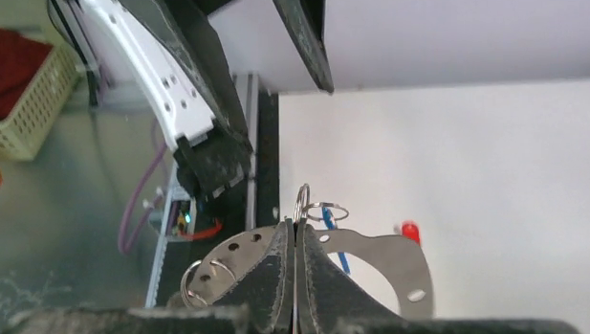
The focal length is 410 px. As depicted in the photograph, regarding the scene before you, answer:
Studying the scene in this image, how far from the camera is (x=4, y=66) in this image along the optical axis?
740mm

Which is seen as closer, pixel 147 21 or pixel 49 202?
pixel 147 21

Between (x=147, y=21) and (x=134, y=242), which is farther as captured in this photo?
(x=134, y=242)

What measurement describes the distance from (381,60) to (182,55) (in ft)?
2.209

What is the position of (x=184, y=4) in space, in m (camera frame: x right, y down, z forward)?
(-0.047, -0.068, 0.176)

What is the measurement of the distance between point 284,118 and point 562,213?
446mm

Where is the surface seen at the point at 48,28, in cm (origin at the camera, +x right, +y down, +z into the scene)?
(-44.6, -25.0, 75.6)

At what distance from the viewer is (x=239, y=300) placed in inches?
3.19

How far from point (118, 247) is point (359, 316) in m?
0.548

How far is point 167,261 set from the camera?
0.533 metres

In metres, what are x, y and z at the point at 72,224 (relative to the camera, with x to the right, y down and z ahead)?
(-0.314, 0.081, 0.580)

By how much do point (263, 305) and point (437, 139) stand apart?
0.639 meters

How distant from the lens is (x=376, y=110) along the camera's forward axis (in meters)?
0.720

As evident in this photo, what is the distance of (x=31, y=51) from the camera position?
29.95 inches

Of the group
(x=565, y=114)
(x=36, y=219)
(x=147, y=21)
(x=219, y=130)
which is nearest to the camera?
(x=147, y=21)

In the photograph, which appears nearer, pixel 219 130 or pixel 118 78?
pixel 219 130

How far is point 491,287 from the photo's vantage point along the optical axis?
0.496 meters

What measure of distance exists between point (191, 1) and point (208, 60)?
3.3 cm

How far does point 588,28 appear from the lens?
745mm

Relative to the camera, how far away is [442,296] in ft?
1.618

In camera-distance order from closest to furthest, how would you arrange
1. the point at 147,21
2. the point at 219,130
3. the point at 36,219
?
the point at 147,21, the point at 219,130, the point at 36,219

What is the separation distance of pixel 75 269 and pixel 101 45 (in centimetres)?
41.0

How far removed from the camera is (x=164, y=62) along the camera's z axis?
0.464 m
